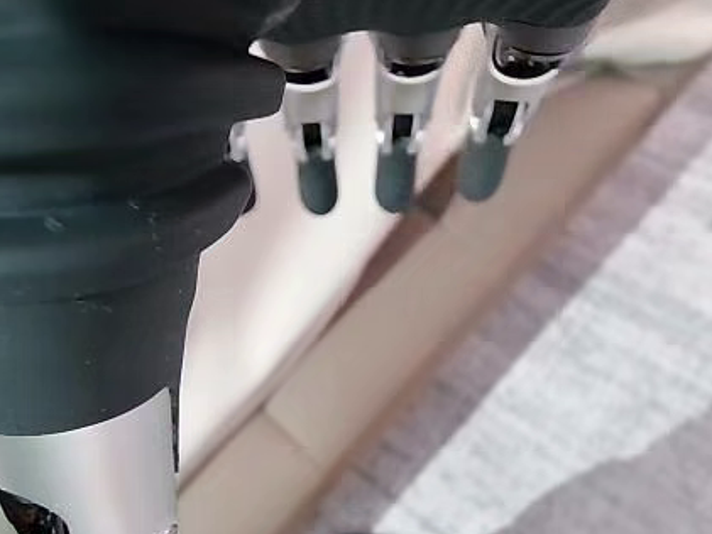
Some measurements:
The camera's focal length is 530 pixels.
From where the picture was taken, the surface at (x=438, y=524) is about 22.1 inches away.
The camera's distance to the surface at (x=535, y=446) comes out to 23.0 inches.
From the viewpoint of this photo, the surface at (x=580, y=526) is 21.3 inches away.
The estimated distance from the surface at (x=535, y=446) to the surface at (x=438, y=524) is 5.4 inches.
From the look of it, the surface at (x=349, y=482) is 23.5 inches from the camera.
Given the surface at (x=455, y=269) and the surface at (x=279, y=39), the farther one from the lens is the surface at (x=455, y=269).
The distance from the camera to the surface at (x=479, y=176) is 7.5 inches.
